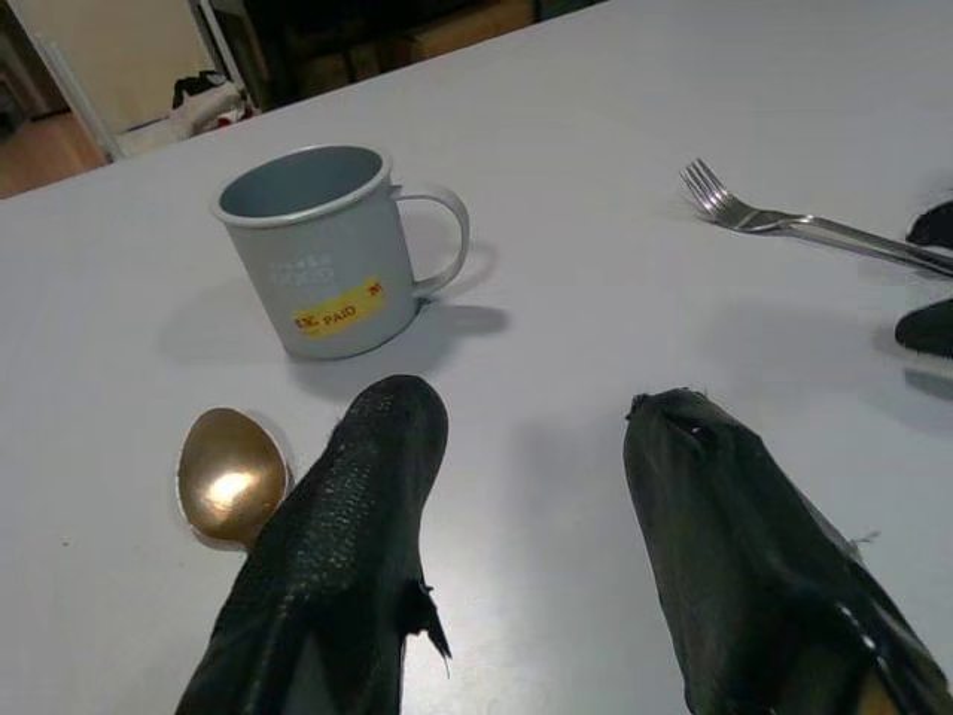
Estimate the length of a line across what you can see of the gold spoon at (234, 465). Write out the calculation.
Physical size ≈ 4.5 cm
Edge pixels: (192, 527), (262, 427)
Apparent size = sqrt((262 - 192)^2 + (527 - 427)^2) = 122 px
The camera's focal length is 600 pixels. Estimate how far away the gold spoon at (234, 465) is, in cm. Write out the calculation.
Distance = focal length * physical size / apparent size = 600 * 4.5 / 122 = 22.1 cm
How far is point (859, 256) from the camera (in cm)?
28.6
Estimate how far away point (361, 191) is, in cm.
24.1
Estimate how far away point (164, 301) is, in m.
0.35
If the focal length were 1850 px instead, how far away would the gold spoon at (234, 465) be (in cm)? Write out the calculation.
Distance = focal length * physical size / apparent size = 1850 * 4.5 / 122 = 68.2 cm
